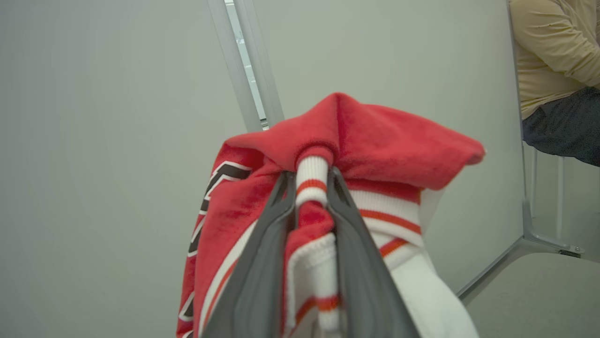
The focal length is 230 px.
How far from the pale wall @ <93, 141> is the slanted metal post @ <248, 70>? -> I get 30.2 centimeters.
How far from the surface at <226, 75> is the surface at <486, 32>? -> I get 90.2 centimeters.
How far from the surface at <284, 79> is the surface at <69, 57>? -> I get 37.4 centimeters.
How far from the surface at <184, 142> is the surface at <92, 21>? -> I get 24.9 centimeters.
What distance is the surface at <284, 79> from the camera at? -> It's 49.7 centimeters away.
